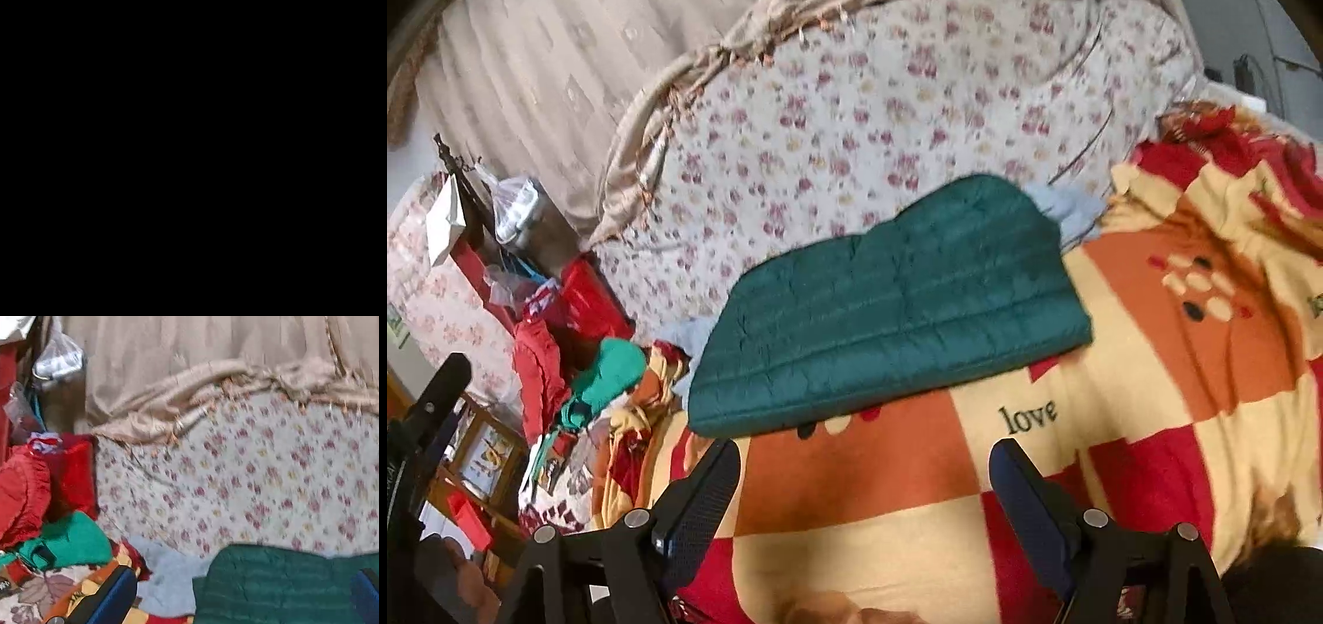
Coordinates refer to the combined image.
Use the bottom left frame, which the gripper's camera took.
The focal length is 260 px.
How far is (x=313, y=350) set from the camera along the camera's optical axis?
88.6cm

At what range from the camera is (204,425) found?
0.79 meters

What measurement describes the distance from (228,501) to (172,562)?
231 millimetres

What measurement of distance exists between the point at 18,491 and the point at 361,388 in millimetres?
1071

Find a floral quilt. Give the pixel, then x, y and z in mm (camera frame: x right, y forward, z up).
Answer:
(290, 476), at (273, 680, -13)

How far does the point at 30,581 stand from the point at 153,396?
629 millimetres

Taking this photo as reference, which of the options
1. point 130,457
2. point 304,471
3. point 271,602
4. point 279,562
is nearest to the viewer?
point 271,602

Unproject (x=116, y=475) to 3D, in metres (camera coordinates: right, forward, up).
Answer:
(-0.245, 0.851, -0.013)

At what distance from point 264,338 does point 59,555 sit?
3.314ft

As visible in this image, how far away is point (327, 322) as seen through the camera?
0.81 m

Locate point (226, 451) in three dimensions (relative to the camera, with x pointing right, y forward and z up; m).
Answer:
(0.107, 0.754, 0.056)

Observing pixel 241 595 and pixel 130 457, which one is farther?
pixel 130 457

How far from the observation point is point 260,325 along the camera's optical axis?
3.028ft

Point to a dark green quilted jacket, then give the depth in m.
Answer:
[290,604], 0.364 m

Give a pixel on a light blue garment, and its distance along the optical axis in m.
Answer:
[167,581], 0.592 m

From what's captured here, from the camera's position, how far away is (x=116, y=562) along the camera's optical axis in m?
0.59

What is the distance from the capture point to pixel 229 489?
0.73 m

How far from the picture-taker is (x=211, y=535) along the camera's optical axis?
69.0 cm

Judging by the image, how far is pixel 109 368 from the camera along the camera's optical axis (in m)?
1.03

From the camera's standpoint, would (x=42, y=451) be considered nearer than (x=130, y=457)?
Yes
